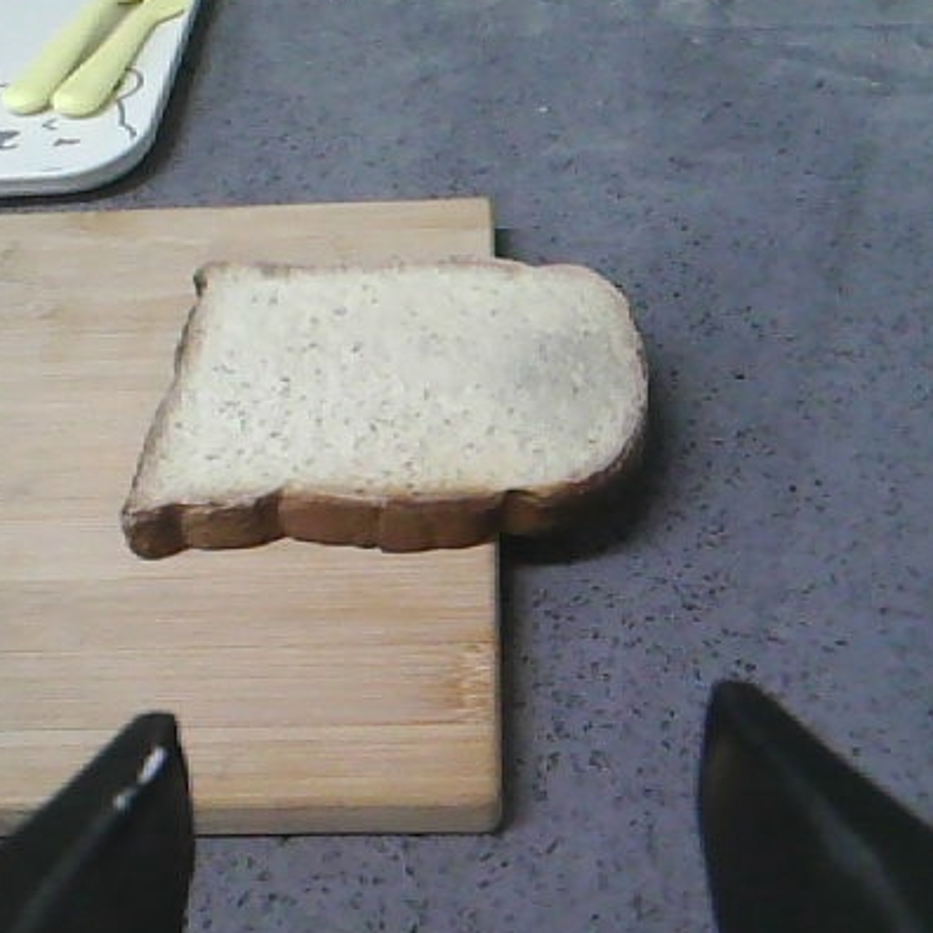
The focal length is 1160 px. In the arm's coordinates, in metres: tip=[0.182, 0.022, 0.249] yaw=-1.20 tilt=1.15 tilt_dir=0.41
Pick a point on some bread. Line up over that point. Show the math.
Bread: at (408, 406)
Where the gripper would land: below the picture
Offset right in the picture ≈ -0.020 m
Offset up in the picture ≈ 0.180 m
Picture right, in the arm's axes = (cos(yaw), sin(yaw)) = (cos(-1.20), sin(-1.20)) = (0.362, -0.932)
Picture up, in the arm's axes = (-sin(yaw), cos(yaw)) = (0.932, 0.362)
Move = offset right · picture right + offset up · picture up = -0.020 · (0.362, -0.932) + 0.180 · (0.932, 0.362) = (0.161, 0.084) m
Goal = tip + move = (0.182, 0.022) + (0.161, 0.084) = (0.343, 0.106) m
Distance to move = √(0.161² + 0.084²) = 0.182 m
Lined up already (within 0.02 m)? 0.182 ≥ 0.02, so no
